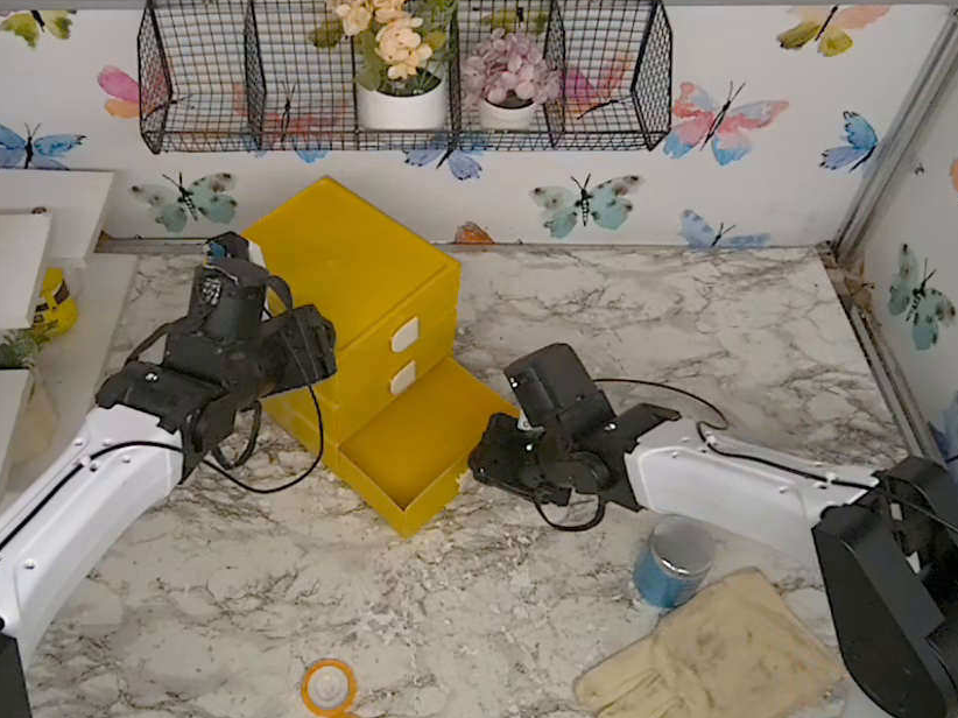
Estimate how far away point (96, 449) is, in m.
0.548
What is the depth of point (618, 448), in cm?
67.4
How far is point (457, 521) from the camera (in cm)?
97.4
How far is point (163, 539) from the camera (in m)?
0.965
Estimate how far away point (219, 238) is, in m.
0.769
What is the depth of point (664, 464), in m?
0.636
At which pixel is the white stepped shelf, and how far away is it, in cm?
(33, 336), 96.8 cm
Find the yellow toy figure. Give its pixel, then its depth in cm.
(56, 307), 108.1 cm
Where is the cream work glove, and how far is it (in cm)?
(677, 696), 84.7 cm
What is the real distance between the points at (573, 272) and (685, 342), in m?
0.178
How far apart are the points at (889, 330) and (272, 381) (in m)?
0.903
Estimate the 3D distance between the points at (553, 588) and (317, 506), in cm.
26.9
